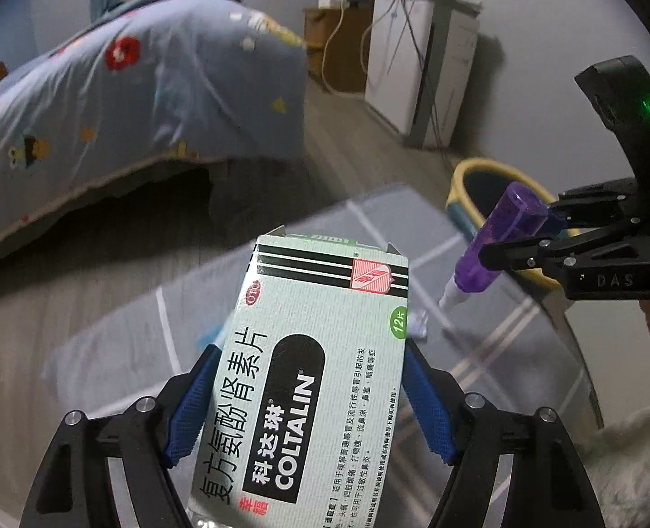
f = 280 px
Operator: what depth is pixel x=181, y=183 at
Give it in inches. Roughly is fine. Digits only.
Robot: 29
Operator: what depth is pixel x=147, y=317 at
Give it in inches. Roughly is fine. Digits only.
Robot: 9
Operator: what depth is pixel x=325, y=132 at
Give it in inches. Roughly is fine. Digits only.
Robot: 38
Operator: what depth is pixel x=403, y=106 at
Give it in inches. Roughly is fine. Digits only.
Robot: 34
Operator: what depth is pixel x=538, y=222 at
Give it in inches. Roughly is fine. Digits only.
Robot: 5
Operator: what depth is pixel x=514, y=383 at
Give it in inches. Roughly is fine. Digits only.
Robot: 8
